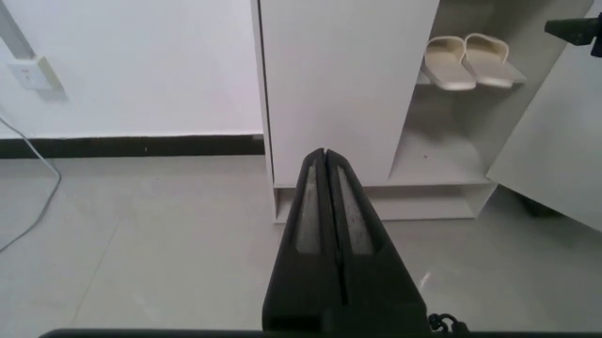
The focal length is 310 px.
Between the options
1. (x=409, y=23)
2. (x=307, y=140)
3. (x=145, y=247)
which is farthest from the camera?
(x=145, y=247)

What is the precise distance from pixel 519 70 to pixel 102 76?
2.560 ft

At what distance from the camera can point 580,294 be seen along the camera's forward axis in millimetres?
555

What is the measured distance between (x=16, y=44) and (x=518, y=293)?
1.050 meters

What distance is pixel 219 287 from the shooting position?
0.557 metres

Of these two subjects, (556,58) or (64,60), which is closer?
(556,58)

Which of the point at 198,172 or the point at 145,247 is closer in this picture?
the point at 145,247

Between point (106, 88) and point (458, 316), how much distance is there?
0.824 meters

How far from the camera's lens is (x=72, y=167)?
2.466 feet

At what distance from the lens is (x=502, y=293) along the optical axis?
1.822 feet

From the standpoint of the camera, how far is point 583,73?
409mm

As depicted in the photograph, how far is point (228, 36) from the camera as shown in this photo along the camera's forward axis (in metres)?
0.600

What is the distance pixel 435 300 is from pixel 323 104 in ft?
1.313

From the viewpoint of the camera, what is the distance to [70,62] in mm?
625

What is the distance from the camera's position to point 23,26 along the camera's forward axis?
0.579 meters

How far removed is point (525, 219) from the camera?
0.669 m

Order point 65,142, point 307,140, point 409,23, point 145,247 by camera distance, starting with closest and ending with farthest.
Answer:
point 409,23 → point 307,140 → point 145,247 → point 65,142

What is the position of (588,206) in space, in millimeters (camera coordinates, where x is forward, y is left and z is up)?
(494, -471, -54)

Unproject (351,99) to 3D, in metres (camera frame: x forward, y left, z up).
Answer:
(0.442, -0.076, 0.104)

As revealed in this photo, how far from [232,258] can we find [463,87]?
0.490 meters

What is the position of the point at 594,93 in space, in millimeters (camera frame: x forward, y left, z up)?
(415, -404, 108)

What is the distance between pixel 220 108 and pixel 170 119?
12.4 cm
